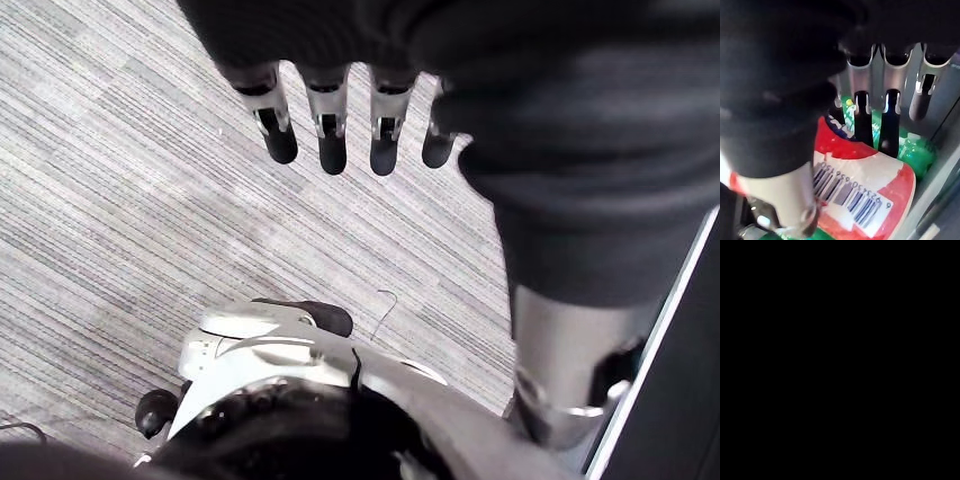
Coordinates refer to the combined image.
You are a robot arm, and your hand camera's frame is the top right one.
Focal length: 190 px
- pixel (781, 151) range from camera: 6 cm
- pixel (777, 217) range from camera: 8 cm
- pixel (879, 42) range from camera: 6 cm
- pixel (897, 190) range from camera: 9 cm
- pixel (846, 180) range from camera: 9 cm
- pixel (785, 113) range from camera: 6 cm
